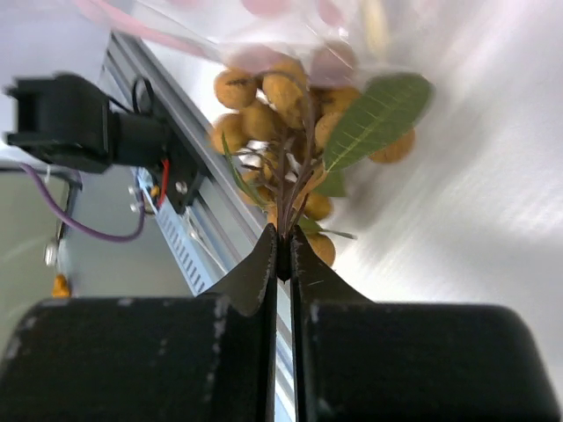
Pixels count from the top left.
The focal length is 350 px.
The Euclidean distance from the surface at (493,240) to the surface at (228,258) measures 23.2 centimetres.
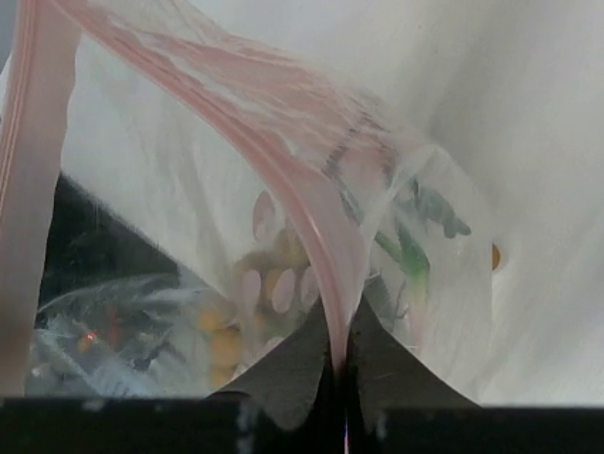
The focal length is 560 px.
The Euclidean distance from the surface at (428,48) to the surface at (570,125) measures 13.7 centimetres.
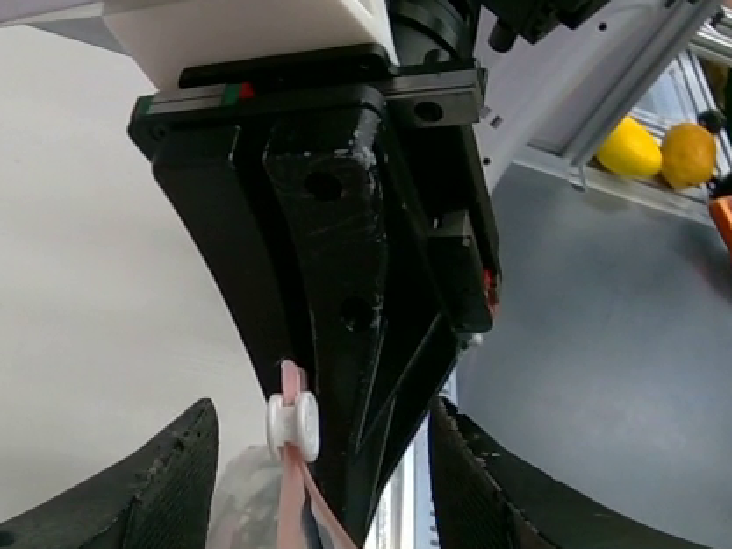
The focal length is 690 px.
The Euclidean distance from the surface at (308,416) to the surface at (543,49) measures 35.8 centimetres.
